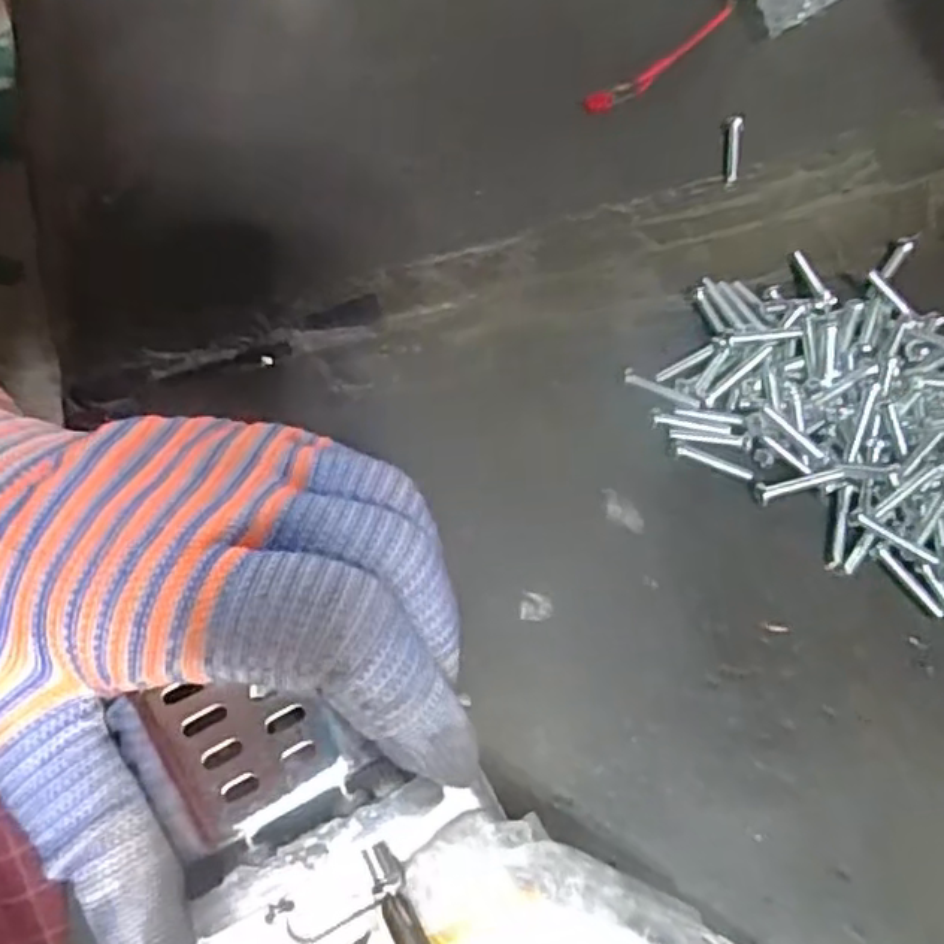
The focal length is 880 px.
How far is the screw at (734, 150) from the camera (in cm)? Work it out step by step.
Edges: (735, 115), (729, 186)
True size ≈ 2.3 cm
Size in pixels = √((735 - 729)² + (186 - 115)²) = 71 px
Distance from the camera = focal length · true size / size in pixels = 880 · 2.3 / 71 = 28.5 cm
